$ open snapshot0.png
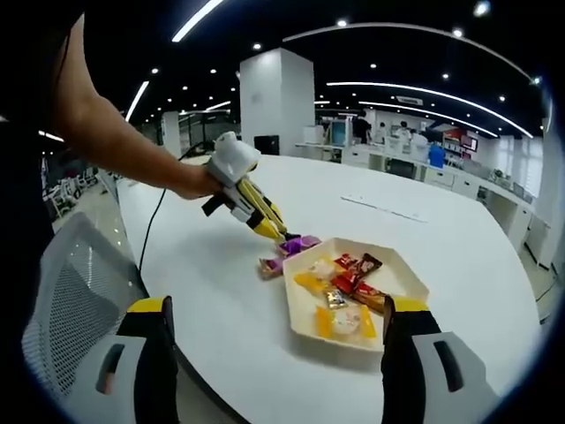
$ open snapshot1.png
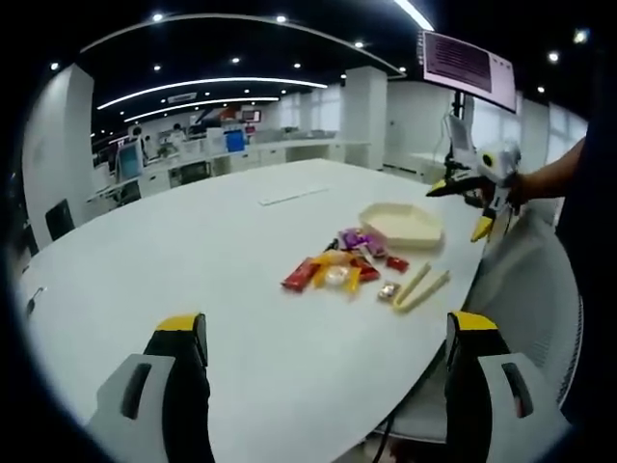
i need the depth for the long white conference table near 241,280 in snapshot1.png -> 0.319 meters
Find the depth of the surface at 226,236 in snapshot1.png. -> 0.447 meters
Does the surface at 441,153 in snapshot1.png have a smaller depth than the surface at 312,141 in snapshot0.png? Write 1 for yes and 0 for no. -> 0
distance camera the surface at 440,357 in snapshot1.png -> 0.196 meters
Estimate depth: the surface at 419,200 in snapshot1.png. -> 0.692 meters
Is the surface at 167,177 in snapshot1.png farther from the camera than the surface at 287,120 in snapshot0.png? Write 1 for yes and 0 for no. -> 0
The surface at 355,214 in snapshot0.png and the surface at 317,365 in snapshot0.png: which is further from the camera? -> the surface at 355,214 in snapshot0.png
